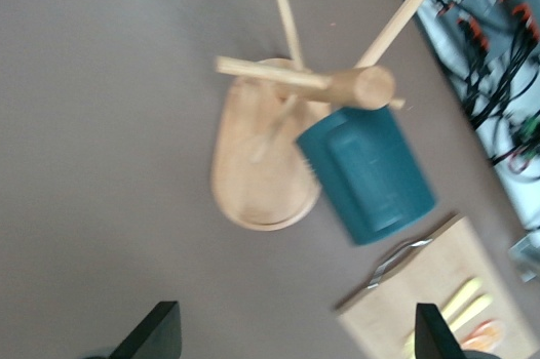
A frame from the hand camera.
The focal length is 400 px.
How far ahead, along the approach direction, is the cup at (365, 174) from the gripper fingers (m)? 0.108 meters.
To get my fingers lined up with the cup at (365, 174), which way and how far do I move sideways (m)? Right 0.039 meters.
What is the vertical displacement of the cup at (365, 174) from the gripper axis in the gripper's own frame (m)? Up 0.054 meters.
